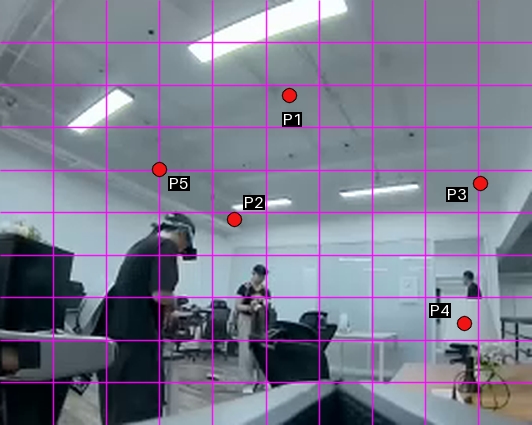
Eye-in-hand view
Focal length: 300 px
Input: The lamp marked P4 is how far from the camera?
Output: 0.89 meters
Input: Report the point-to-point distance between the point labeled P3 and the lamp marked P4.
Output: 4.66 meters
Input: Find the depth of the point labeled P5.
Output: 5.48 meters
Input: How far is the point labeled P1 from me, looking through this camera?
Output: 3.85 meters
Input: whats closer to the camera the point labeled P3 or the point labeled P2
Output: the point labeled P3
